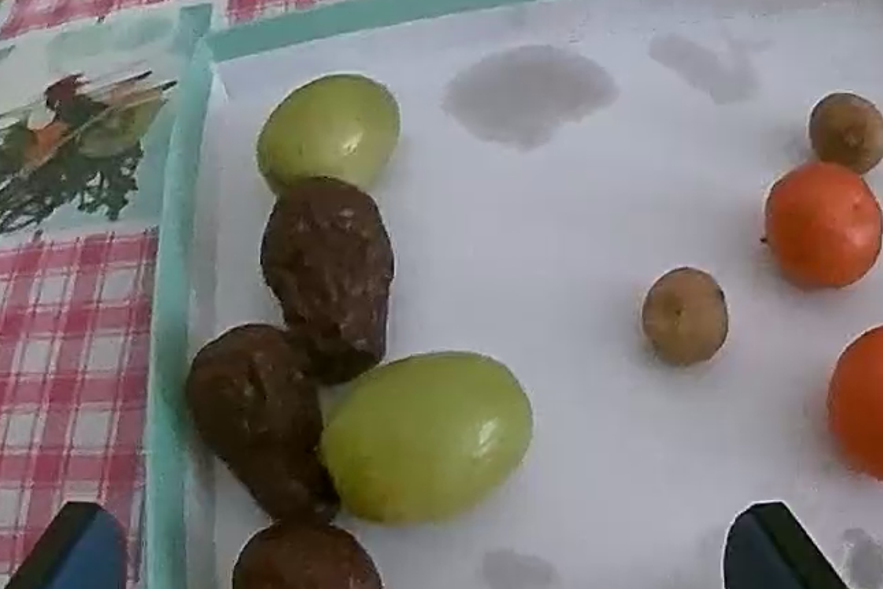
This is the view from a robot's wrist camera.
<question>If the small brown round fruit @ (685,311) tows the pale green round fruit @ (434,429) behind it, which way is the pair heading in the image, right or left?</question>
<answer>right</answer>
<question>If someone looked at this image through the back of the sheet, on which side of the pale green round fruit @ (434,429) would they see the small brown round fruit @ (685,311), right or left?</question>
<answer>left</answer>
